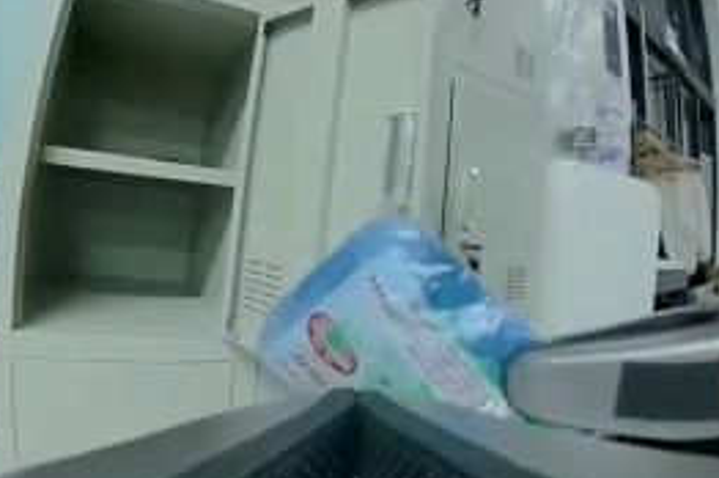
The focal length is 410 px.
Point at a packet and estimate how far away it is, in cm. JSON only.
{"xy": [396, 320], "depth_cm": 15.3}
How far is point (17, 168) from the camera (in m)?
0.371
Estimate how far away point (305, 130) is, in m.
0.442
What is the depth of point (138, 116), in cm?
79.7
